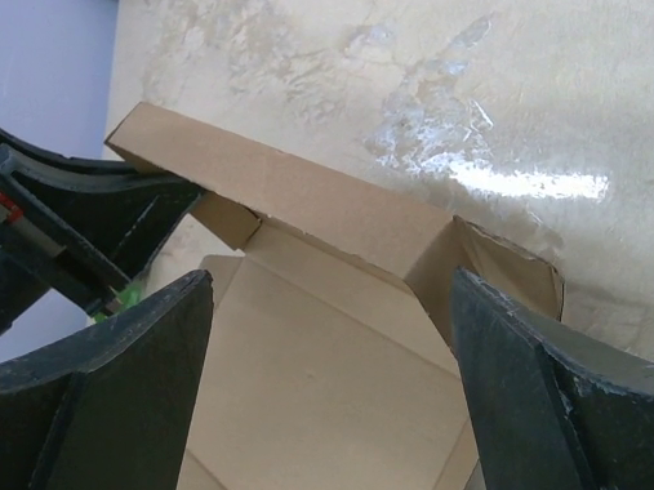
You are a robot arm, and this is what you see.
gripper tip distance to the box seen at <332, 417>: 18 centimetres.
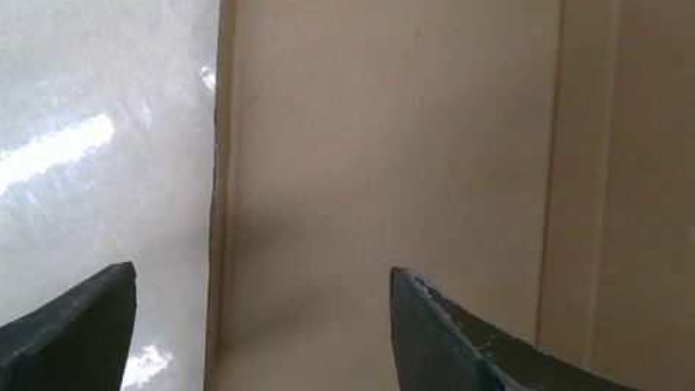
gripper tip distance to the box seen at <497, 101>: 13 centimetres.
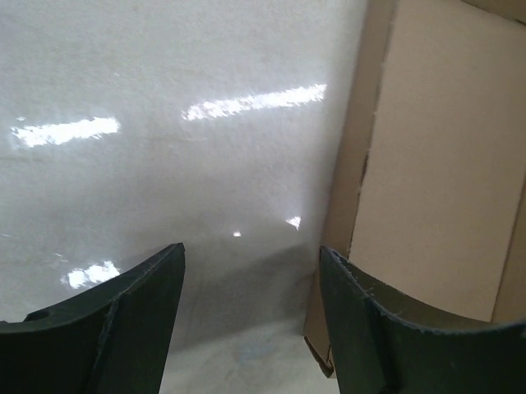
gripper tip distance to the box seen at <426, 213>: 11 centimetres.
